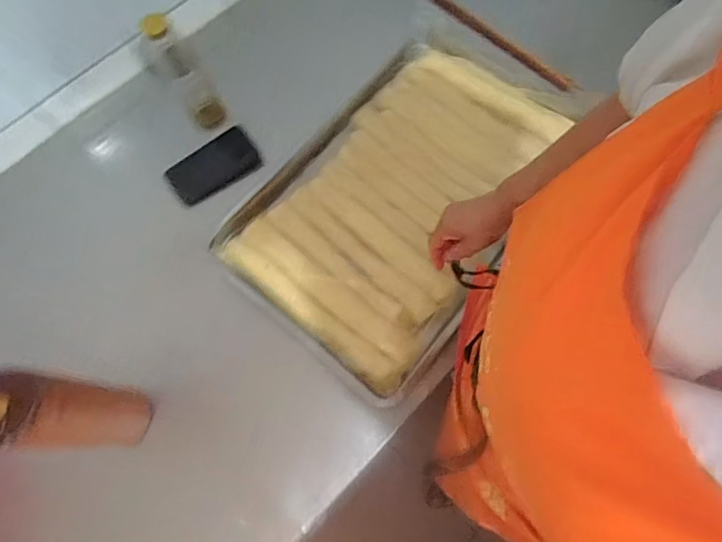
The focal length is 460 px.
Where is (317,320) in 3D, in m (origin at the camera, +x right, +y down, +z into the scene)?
(-0.063, 0.074, 0.695)

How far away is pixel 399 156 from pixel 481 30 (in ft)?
1.115

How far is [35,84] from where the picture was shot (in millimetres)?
794

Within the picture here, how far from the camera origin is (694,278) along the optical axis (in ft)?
0.516

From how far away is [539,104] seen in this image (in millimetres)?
758

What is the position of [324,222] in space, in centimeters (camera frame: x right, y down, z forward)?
(-5.7, -7.7, 75.4)

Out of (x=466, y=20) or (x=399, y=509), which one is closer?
(x=466, y=20)

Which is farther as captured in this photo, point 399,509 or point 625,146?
point 399,509

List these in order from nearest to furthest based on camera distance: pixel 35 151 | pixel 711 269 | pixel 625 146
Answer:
pixel 711 269 < pixel 625 146 < pixel 35 151

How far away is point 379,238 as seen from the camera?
2.437 feet

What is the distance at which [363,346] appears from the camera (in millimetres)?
682

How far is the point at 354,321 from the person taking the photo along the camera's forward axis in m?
0.693

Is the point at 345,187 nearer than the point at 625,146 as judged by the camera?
No

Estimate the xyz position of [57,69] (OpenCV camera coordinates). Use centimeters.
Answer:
(-50.1, -33.4, 79.7)

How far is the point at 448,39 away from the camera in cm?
84.3

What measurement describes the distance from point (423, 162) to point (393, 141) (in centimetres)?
6.6

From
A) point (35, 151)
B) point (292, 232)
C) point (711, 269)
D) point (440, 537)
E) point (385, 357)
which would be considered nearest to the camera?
point (711, 269)

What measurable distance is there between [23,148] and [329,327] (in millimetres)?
653

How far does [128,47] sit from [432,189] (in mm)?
601

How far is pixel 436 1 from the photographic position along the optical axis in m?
0.920

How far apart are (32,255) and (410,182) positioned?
746 millimetres

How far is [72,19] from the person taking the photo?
77.1cm

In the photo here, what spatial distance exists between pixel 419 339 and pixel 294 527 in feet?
0.999
